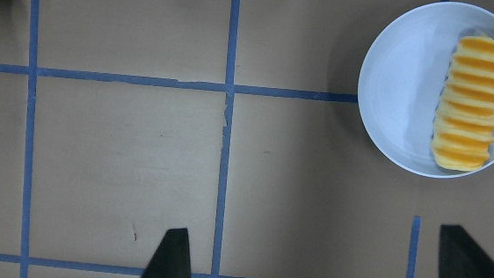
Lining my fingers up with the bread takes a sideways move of 7 inches to the right.
